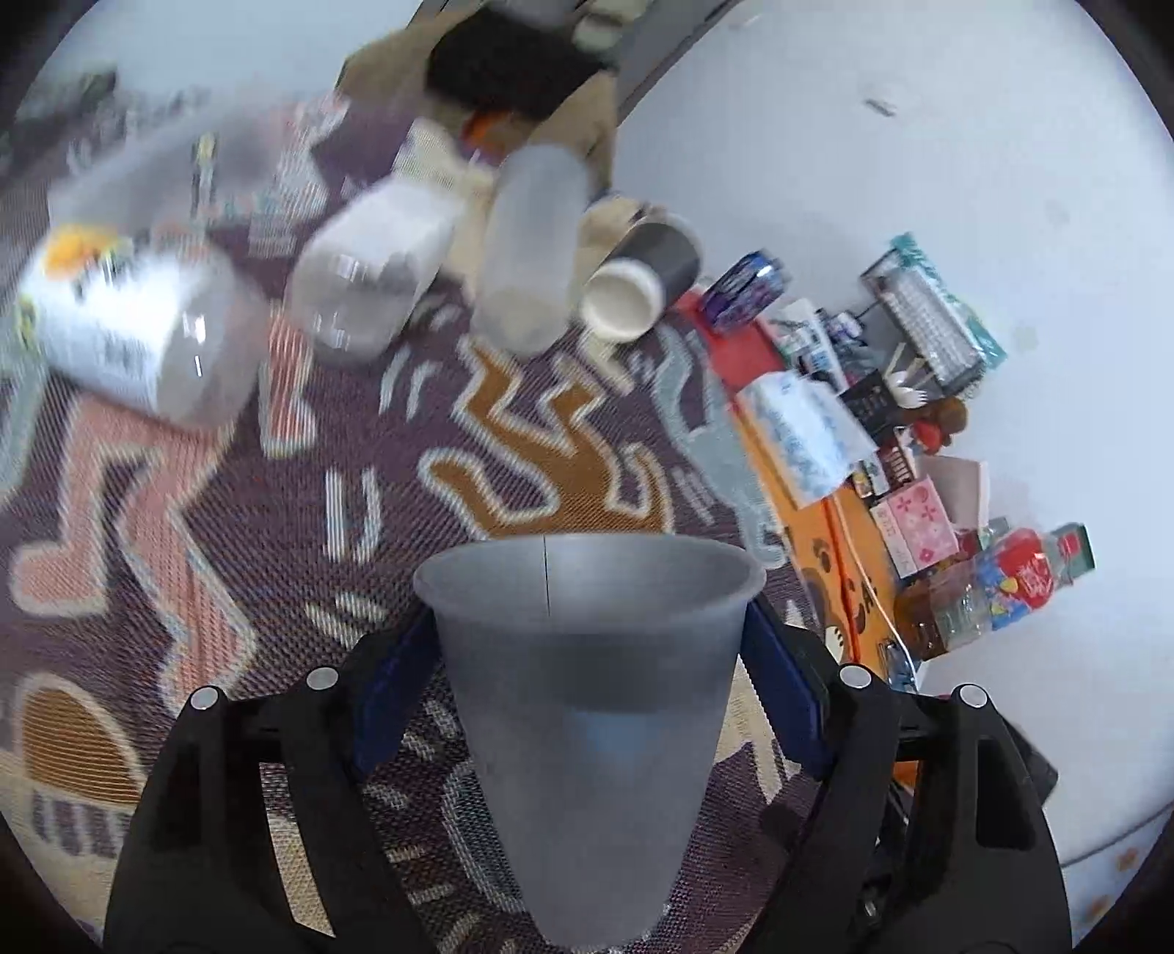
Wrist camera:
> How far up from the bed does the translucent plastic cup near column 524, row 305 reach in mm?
76
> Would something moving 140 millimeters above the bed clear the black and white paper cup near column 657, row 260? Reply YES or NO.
YES
